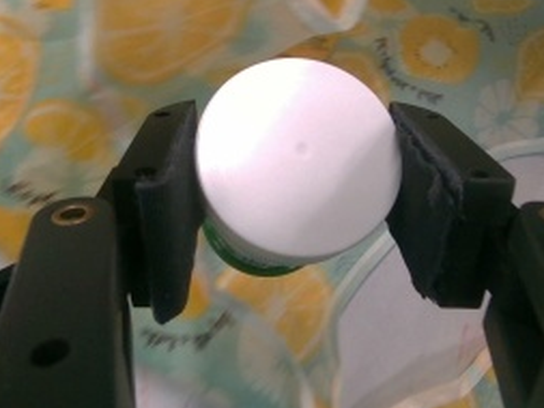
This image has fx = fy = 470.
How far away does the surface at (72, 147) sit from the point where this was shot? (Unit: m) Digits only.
0.154
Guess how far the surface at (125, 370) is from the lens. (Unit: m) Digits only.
0.054
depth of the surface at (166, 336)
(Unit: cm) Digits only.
17.2
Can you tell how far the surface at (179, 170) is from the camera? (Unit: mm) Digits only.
79
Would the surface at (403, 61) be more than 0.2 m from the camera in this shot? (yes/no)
yes
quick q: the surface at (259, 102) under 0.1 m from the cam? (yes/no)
yes
